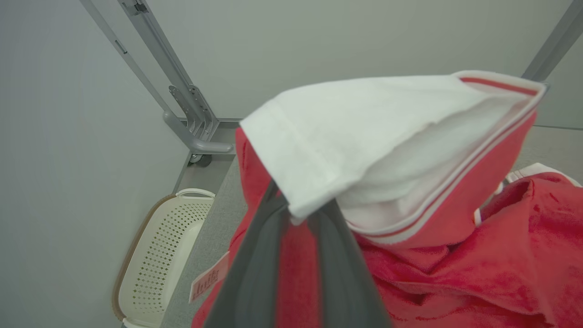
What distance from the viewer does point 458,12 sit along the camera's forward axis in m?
0.43

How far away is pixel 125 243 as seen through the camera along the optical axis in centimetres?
49.8

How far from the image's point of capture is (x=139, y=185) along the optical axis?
0.53m

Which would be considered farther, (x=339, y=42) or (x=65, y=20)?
(x=339, y=42)

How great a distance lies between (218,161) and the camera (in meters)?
0.67

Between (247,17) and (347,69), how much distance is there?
0.887ft

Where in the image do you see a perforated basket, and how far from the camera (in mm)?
(159, 255), 537 mm

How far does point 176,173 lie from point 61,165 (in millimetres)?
293

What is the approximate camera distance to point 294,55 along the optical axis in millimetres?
556

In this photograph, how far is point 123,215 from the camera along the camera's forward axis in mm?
488

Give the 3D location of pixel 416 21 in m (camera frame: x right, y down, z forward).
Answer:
(0.266, -0.287, 0.456)

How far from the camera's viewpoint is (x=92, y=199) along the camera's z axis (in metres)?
0.42

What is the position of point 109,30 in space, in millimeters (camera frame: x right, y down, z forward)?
(-370, -260, 433)

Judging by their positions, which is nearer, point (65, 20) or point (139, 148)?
point (65, 20)

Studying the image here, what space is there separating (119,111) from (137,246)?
31.0 cm

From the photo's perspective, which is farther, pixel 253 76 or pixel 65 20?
pixel 253 76

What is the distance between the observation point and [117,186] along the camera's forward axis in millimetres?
472

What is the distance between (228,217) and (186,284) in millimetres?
98
